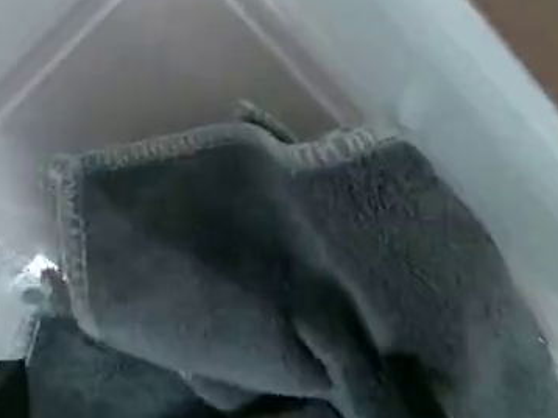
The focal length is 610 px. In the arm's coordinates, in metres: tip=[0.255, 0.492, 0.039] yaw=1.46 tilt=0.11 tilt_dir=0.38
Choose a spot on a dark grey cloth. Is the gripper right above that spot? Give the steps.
Dark grey cloth: at (281, 311)
Where the gripper would land: (210, 360)
Gap right in the picture ≈ 0.018 m
Gap up in the picture ≈ 0.014 m
Picture right, in the arm's axes = (cos(yaw), sin(yaw)) = (cos(1.46), sin(1.46)) = (0.111, 0.994)
Picture up, in the arm's axes = (-sin(yaw), cos(yaw)) = (-0.994, 0.111)
Move = gap right × picture right + gap up × picture up = 0.018 × (0.111, 0.994) + 0.014 × (-0.994, 0.111) = (-0.012, 0.019) m
Goal = tip + move = (0.255, 0.492) + (-0.012, 0.019) = (0.243, 0.511) m
Length of the move = √((-0.012)² + 0.019²) = 0.022 m
Lined up (within 0.02 m)? 0.022 ≥ 0.02, so no
